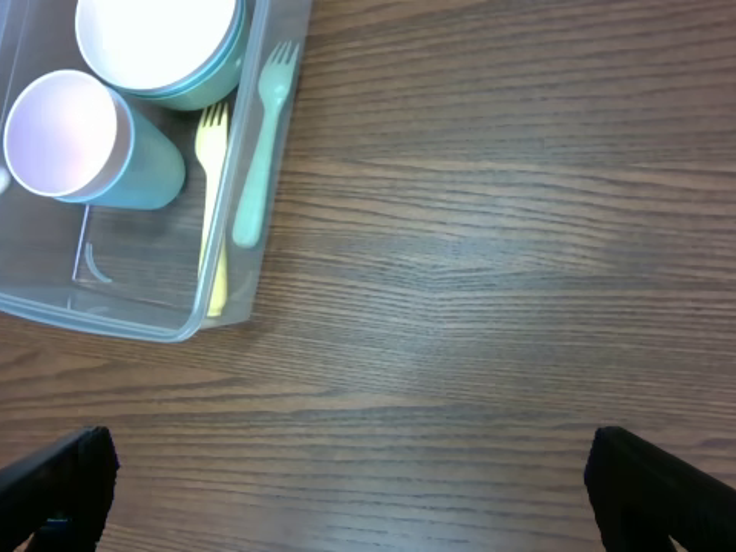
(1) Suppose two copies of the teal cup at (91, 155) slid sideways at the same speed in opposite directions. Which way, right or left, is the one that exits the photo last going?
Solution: right
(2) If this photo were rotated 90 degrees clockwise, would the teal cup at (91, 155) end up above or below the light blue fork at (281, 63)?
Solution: above
